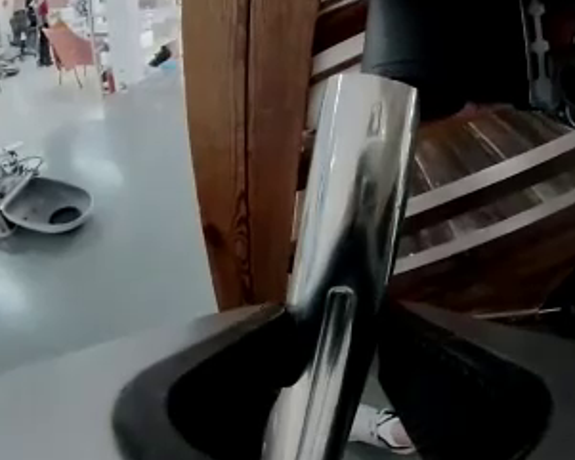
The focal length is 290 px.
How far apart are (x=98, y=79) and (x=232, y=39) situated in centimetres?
383.0

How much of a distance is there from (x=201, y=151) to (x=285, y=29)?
0.198 meters

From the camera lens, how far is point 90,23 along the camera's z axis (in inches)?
100.88

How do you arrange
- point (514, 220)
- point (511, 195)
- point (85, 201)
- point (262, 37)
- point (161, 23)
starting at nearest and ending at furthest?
point (262, 37) < point (511, 195) < point (514, 220) < point (85, 201) < point (161, 23)

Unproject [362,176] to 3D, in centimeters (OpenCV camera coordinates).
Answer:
(2.2, -1.5, 8.2)

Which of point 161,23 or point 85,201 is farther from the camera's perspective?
point 161,23

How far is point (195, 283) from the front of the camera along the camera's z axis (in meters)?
1.168

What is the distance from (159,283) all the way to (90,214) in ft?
2.094

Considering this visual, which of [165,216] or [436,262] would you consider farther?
[165,216]

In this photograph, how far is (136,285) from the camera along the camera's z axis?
3.736 feet

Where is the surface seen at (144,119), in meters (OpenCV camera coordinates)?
(-1.277, -0.911, 2.306)

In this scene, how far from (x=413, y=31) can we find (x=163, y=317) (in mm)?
1165

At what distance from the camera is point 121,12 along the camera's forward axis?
2183mm

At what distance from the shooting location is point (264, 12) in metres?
0.257

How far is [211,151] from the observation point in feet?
1.265

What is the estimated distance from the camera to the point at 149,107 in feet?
8.277

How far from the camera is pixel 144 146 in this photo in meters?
1.951

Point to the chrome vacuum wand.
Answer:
(333,245)
